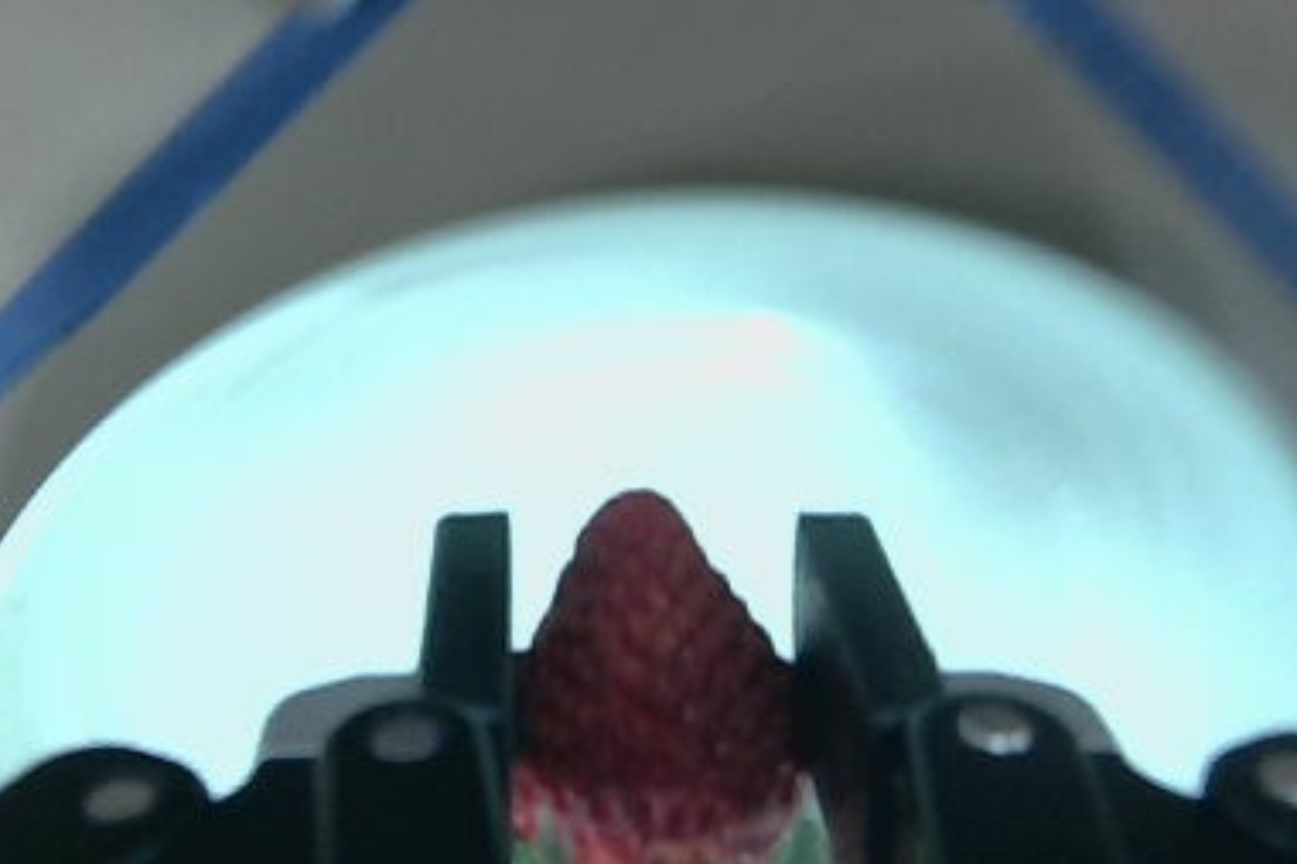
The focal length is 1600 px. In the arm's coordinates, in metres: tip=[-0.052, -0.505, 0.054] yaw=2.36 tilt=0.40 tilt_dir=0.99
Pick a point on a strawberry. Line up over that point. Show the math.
Strawberry: pixel (660, 790)
Where the gripper would land: (659, 602)
Error right in the image ≈ -0.002 m
Error up in the image ≈ 0.002 m
Image right, in the arm's axes = (cos(yaw), sin(yaw)) = (cos(2.36), sin(2.36)) = (-0.710, 0.704)
Image up, in the arm's axes = (-sin(yaw), cos(yaw)) = (-0.704, -0.710)
Move = error right × image right + error up × image up = -0.002 × (-0.710, 0.704) + 0.002 × (-0.704, -0.710) = (0.000, -0.003) m
New position = tip + move = (-0.052, -0.505) + (0.000, -0.003) = (-0.052, -0.508) m
Length of the move = √(0.000² + (-0.003)²) = 0.003 m
Lined up already (within 0.02 m)? 0.003 < 0.02, so yes
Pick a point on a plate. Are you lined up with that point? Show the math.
Plate: pixel (1090, 500)
Where the gripper would land: (659, 602)
Error right in the image ≈ 0.068 m
Error up in the image ≈ -0.041 m (measured parallel to the ground, though from here the point appears above the landing spot)
Image right, in the arm's axes = (cos(yaw), sin(yaw)) = (cos(2.36), sin(2.36)) = (-0.710, 0.704)
Image up, in the arm's axes = (-sin(yaw), cos(yaw)) = (-0.704, -0.710)
Move = error right × image right + error up × image up = 0.068 × (-0.710, 0.704) + (-0.041) × (-0.704, -0.710) = (-0.019, 0.077) m
New position = tip + move = (-0.052, -0.505) + (-0.019, 0.077) = (-0.071, -0.428) m
Length of the move = √((-0.019)² + 0.077²) = 0.079 m
Lined up (within 0.02 m)? 0.079 ≥ 0.02, so no
